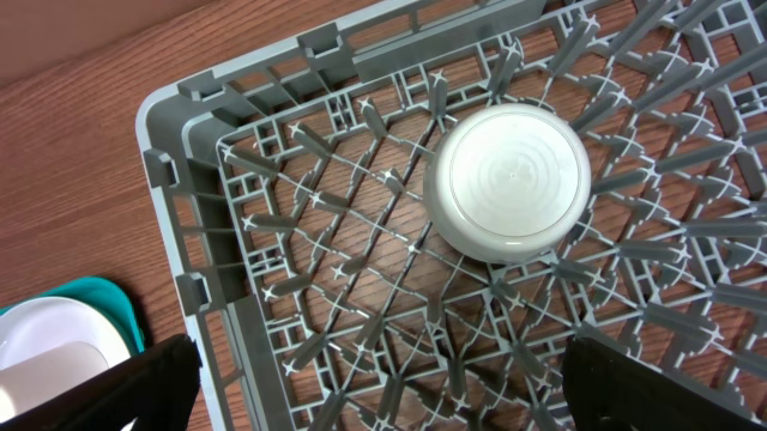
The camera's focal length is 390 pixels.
the small white cup seen at column 507, row 180 offset from the gripper tips along pointing direction: 16.7 cm
the grey rack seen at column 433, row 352 left or right of hand: Right
the grey rack forward offset from the jaw tips along the gripper's pointing direction: 18.3 cm
the small white cup seen at column 507, row 180 side relative to gripper (left/right): Right
